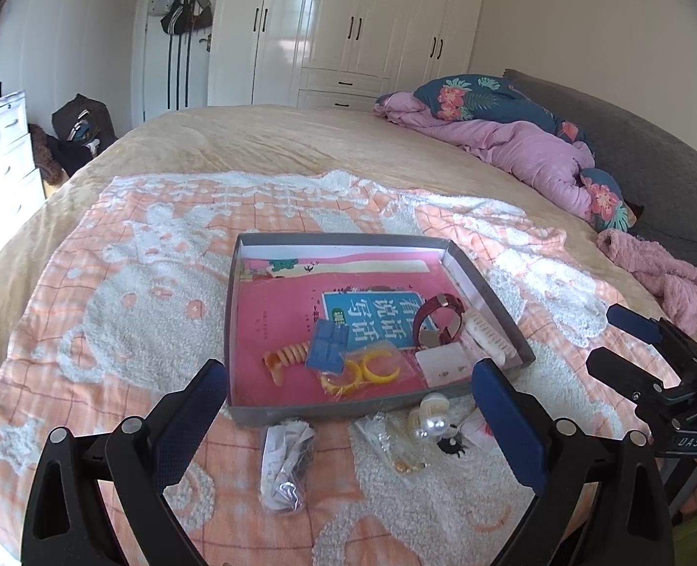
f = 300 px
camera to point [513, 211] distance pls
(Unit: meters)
Depth: 0.697 meters.

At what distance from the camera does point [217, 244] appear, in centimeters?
Close to 38.6 centimeters.

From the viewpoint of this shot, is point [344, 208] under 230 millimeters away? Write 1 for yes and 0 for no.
0

